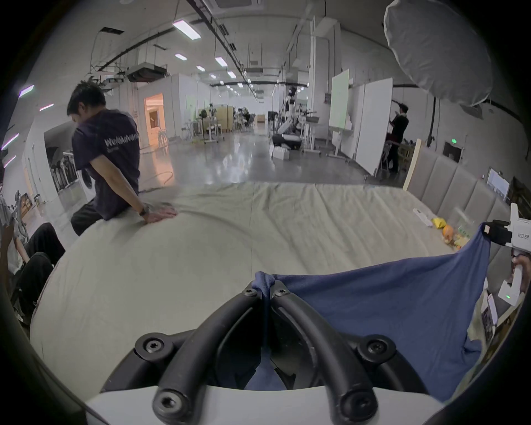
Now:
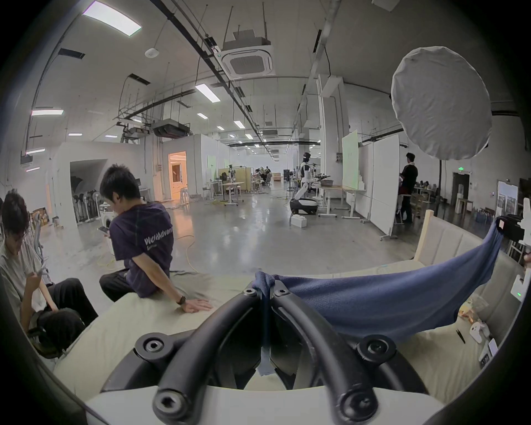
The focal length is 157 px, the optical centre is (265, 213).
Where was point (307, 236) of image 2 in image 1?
[289, 168]
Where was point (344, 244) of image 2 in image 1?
[327, 177]
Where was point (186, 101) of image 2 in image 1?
[163, 43]
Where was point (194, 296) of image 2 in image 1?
[160, 206]
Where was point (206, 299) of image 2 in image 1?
[172, 207]
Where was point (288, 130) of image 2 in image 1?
[275, 70]
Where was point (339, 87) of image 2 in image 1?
[335, 29]
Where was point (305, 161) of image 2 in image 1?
[291, 95]
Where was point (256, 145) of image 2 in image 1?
[240, 85]
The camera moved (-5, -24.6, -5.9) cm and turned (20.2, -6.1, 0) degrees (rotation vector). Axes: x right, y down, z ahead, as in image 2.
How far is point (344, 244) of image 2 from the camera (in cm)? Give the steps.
In image 1: (327, 177)
Lens distortion: too large to triangulate
Depth by eye ~ 225.3 cm
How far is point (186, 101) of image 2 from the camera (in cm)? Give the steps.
In image 1: (163, 43)
Lens distortion: too large to triangulate
Depth by eye ~ 492.0 cm
